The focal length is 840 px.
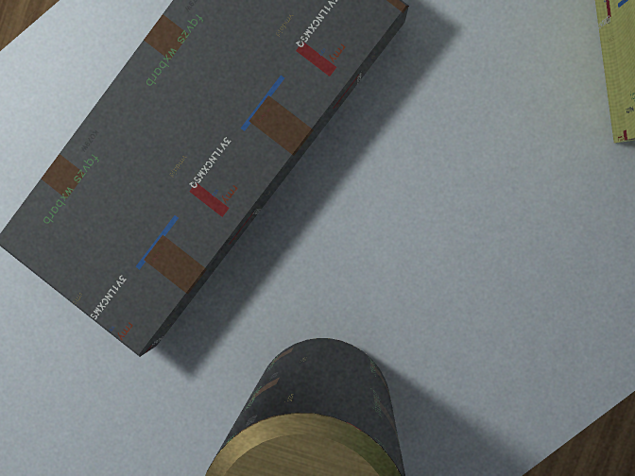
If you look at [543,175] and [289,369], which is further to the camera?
[543,175]

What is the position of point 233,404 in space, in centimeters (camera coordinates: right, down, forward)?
(-3.4, 6.7, 33.7)

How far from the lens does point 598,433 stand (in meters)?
0.546

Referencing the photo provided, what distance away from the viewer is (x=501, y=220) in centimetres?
33.0

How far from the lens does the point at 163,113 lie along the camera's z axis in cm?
30.7

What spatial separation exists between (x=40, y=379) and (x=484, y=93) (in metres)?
0.212

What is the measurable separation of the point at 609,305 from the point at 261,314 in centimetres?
13.5

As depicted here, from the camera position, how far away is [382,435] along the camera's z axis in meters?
0.217

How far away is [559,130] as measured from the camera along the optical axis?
0.328 m

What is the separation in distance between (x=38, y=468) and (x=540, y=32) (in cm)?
26.6

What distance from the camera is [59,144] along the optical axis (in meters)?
0.337

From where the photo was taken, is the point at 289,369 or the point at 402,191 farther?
the point at 402,191

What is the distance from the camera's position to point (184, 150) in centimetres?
30.7

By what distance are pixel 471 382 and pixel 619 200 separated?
0.090 metres

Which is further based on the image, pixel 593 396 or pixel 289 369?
pixel 593 396

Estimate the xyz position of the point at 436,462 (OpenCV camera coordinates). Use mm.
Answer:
(47, 89, 334)

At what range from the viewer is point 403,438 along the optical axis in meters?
0.334
